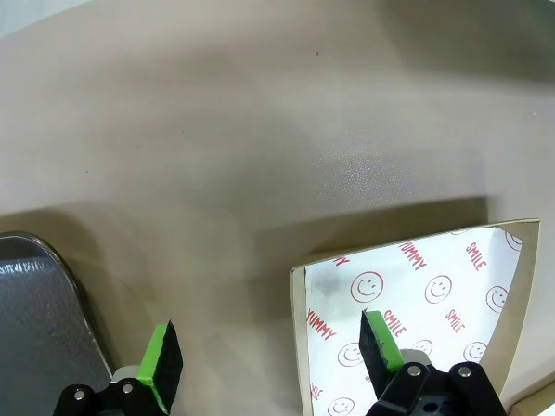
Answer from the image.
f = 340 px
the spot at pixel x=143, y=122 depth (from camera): 14.2 cm
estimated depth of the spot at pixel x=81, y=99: 13.6 cm
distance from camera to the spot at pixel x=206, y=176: 15.0 cm
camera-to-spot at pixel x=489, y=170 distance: 16.4 cm
